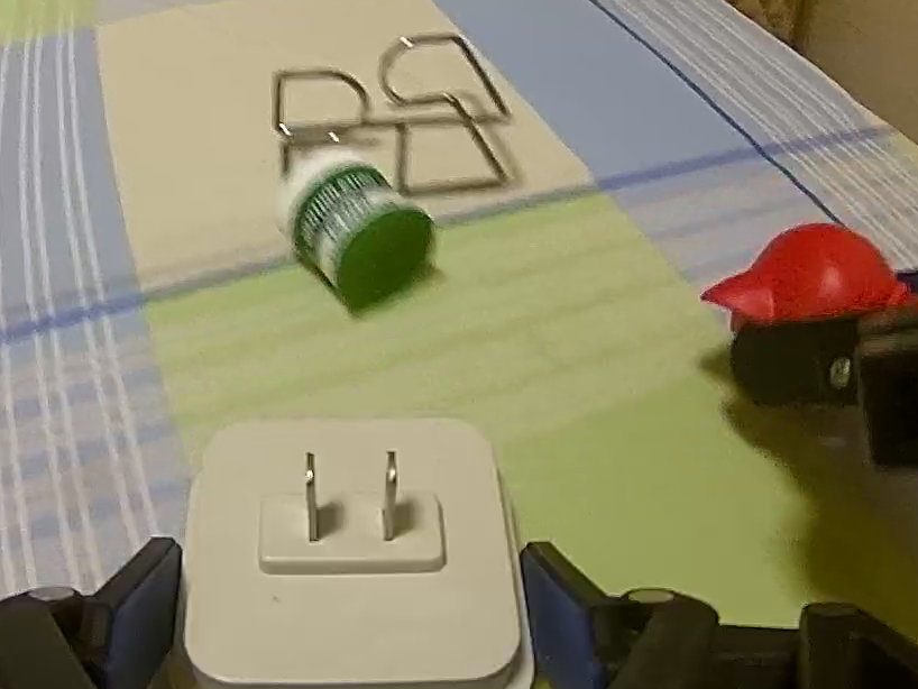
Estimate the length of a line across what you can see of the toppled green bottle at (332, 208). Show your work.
Real size ≈ 4.5 cm
Edge pixels: (290, 167), (410, 283)
Size in the image = sqrt((410 - 290)^2 + (283 - 167)^2) = 167 px
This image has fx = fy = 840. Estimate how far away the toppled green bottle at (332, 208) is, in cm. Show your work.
Depth = focal length * real size / size in the image = 840 * 4.5 / 167 = 22.6 cm
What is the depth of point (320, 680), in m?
0.121
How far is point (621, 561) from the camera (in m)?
0.172
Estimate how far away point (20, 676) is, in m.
0.078
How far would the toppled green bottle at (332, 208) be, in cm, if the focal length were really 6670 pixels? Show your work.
Depth = focal length * real size / size in the image = 6670 * 4.5 / 167 = 179.7 cm
